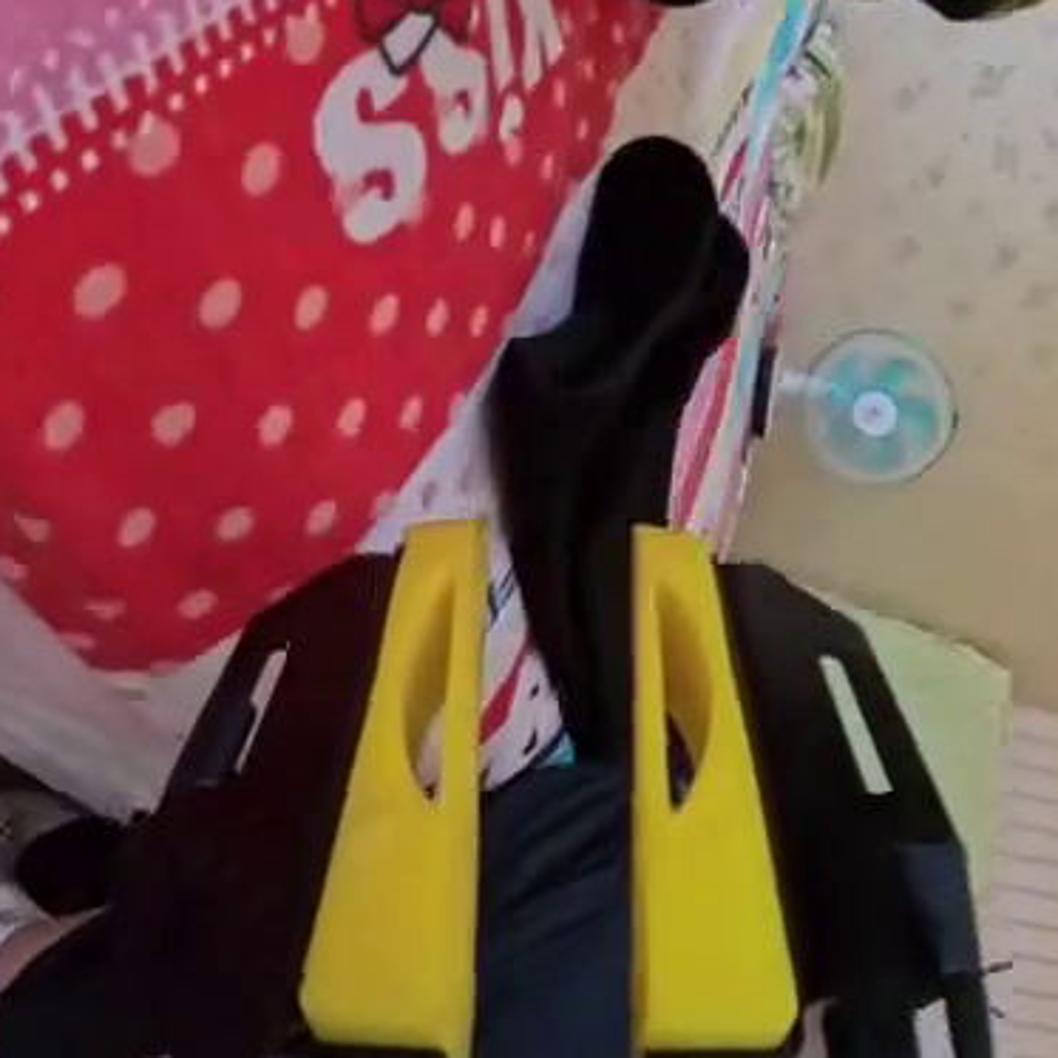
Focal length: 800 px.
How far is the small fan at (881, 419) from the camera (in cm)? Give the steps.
Real size: about 35.2 cm
Edges: (833, 343), (918, 478)
Apparent size = sqrt((918 - 833)^2 + (478 - 343)^2) = 160 px
Distance from the camera = focal length * real size / apparent size = 800 * 35.2 / 160 = 176.0 cm
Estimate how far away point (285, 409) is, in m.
0.140
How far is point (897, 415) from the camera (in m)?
1.645
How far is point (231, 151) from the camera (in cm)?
10.4
